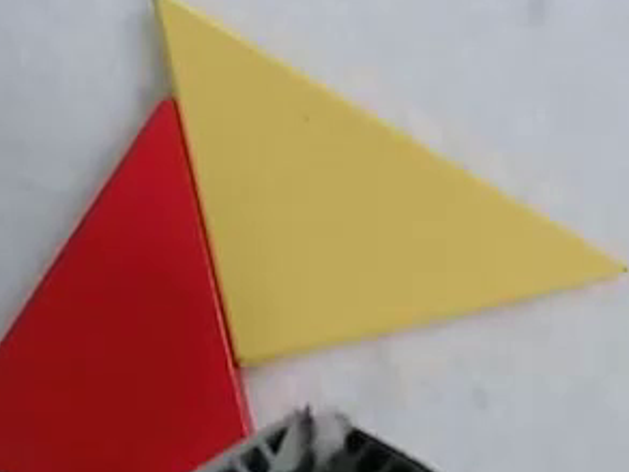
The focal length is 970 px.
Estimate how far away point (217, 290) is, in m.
0.160
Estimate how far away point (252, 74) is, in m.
0.159
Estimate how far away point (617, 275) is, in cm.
15.9
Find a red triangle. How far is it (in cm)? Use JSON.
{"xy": [110, 370], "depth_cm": 15.9}
